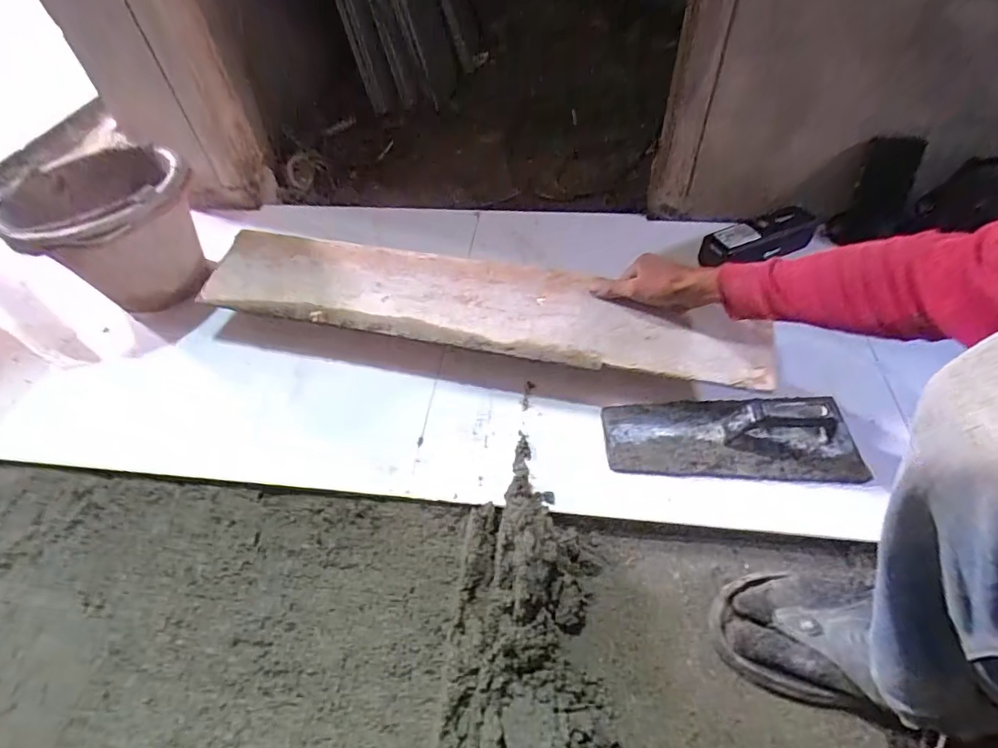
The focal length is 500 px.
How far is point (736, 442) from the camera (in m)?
0.562
